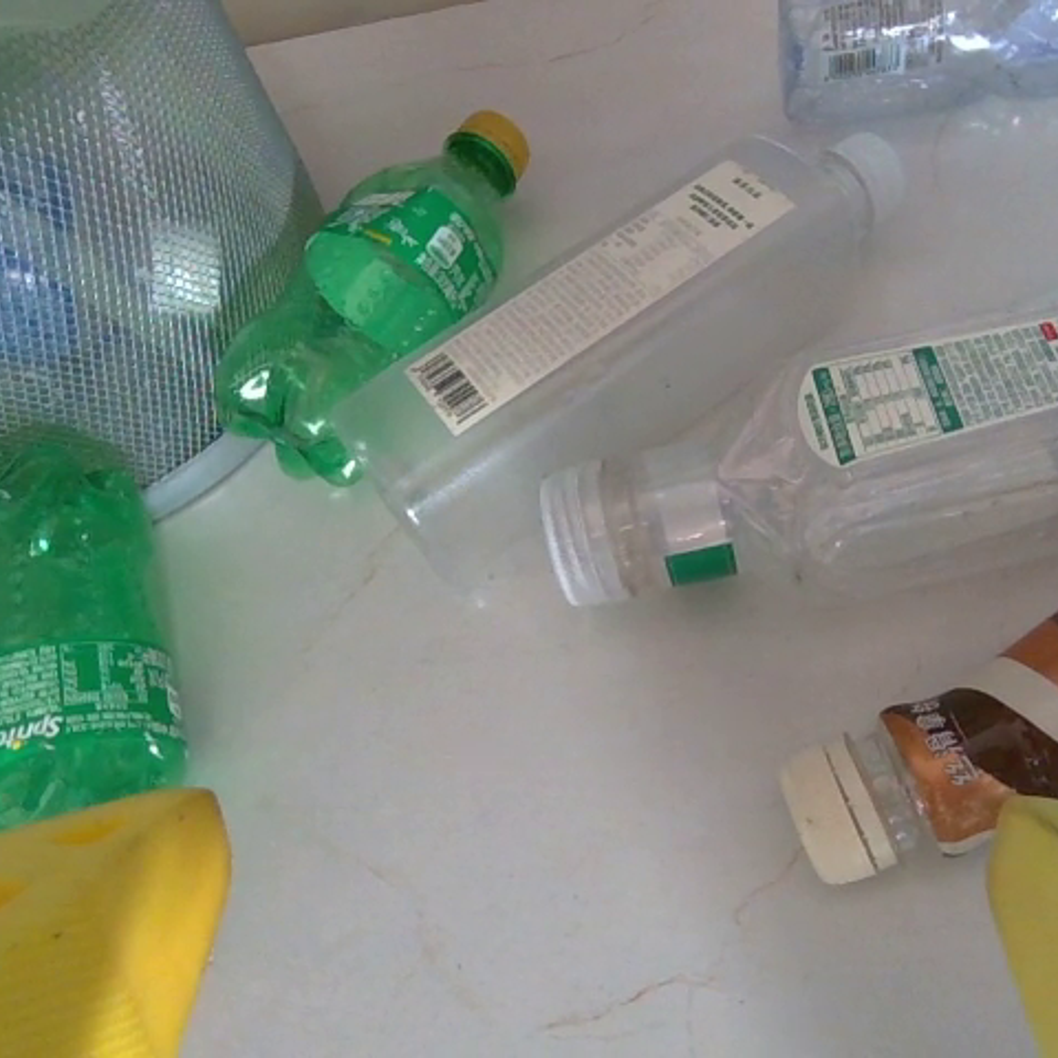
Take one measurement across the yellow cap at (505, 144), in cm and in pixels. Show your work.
Actual span: about 2.7 cm
Edges: (469, 116), (527, 161)
Span in pixels = sqrt((527 - 469)^2 + (161 - 116)^2) = 73 px
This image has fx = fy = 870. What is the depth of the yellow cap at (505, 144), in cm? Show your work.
Distance from the camera = focal length * actual span / span in pixels = 870 * 2.7 / 73 = 32.2 cm
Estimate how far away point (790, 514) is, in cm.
22.0
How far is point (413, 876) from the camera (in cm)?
24.0
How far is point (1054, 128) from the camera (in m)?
0.333
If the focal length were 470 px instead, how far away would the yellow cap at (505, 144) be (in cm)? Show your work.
Distance from the camera = focal length * actual span / span in pixels = 470 * 2.7 / 73 = 17.4 cm
